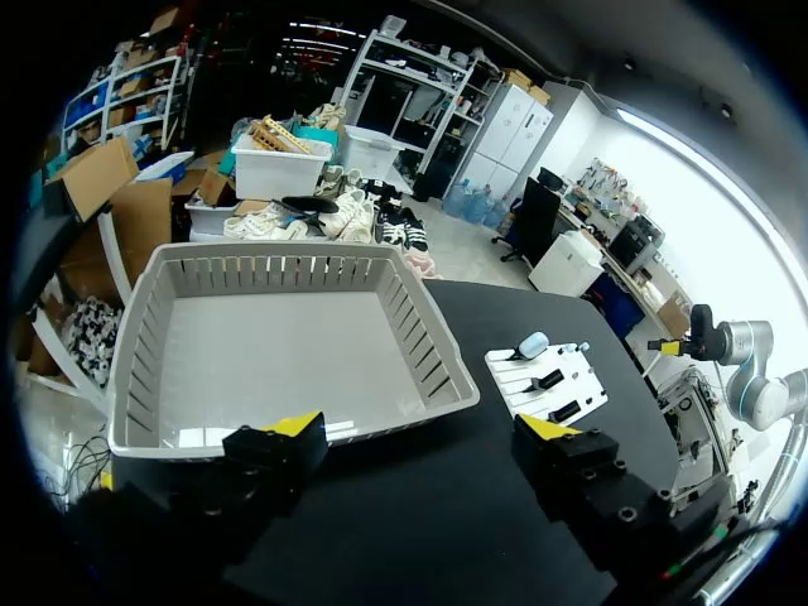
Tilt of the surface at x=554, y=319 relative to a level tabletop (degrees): 0
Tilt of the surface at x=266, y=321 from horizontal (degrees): 1
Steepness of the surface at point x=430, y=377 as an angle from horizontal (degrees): 84
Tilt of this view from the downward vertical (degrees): 50
